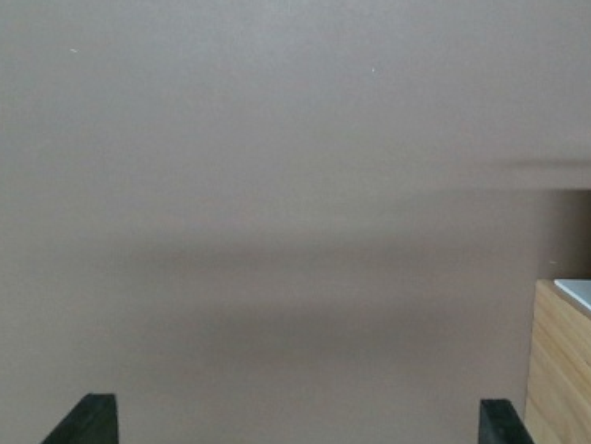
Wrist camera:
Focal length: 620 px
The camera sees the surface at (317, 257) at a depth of 61.0 centimeters.
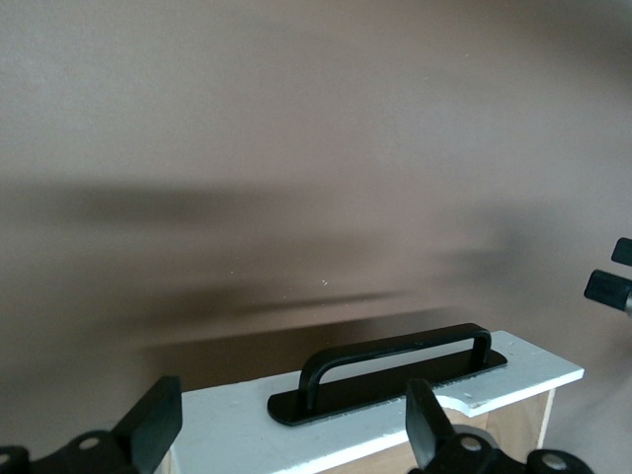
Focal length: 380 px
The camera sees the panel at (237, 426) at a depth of 22.5 centimeters.
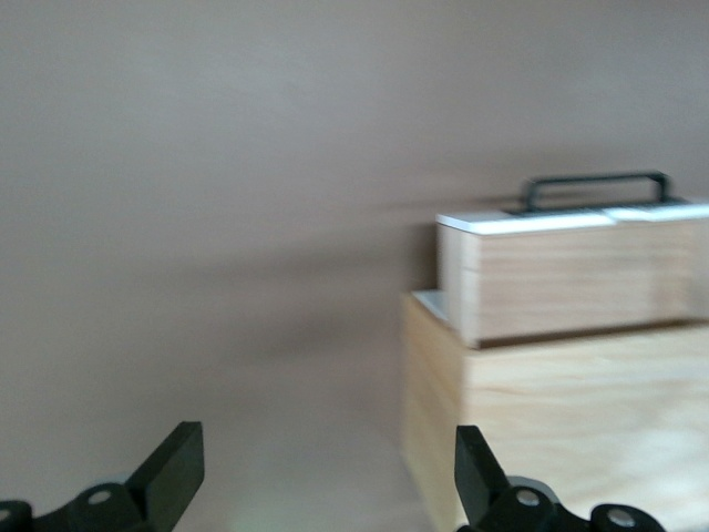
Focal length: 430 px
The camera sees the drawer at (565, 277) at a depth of 43.3 centimeters.
